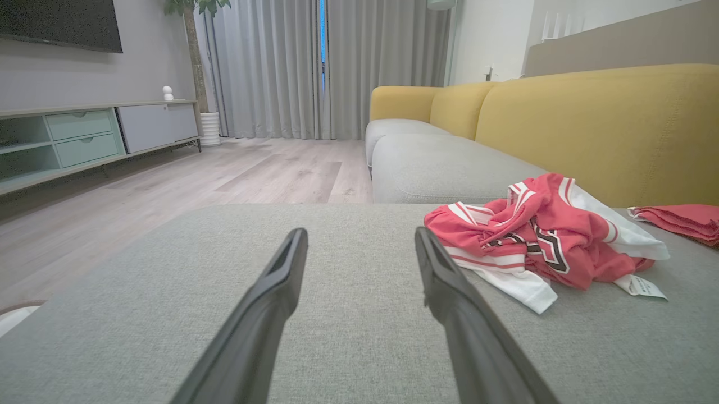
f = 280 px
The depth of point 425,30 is 11 ft.
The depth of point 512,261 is 1 ft.
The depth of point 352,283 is 1 ft.
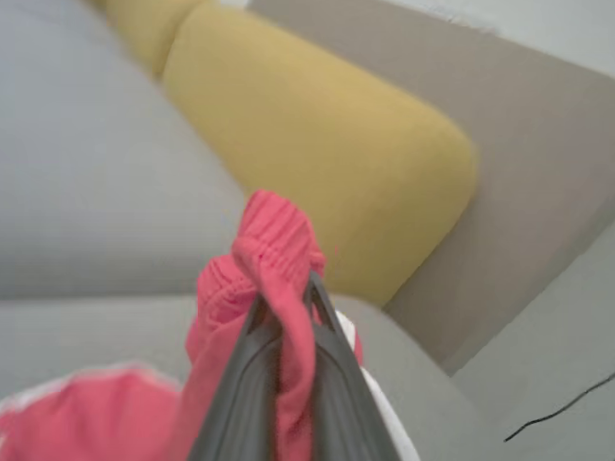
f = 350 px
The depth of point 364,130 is 2 ft.
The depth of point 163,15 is 4 ft.
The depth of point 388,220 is 2 ft.
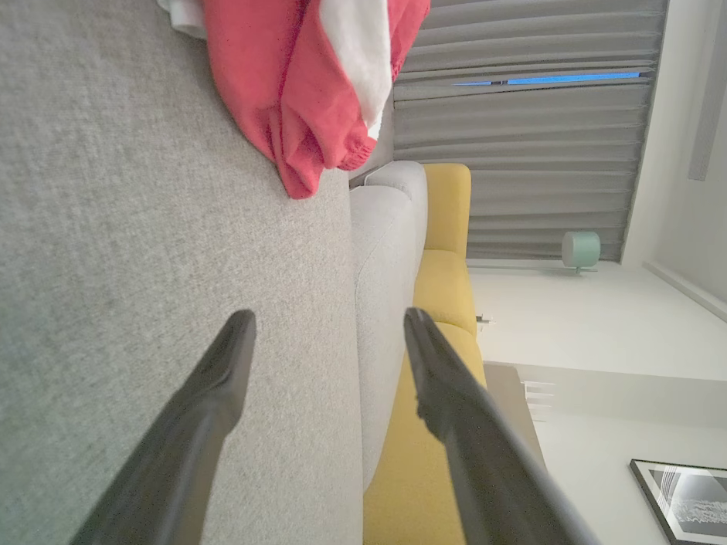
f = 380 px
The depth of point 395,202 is 4 ft.
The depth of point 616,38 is 10 ft.
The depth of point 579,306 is 9 ft.
